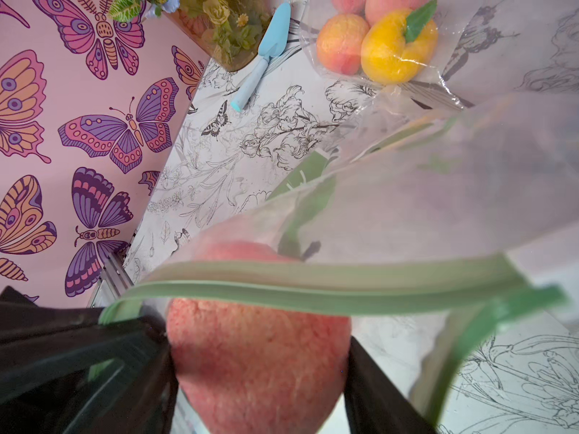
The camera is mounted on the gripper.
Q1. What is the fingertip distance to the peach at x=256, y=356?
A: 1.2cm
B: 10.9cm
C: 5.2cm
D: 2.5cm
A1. D

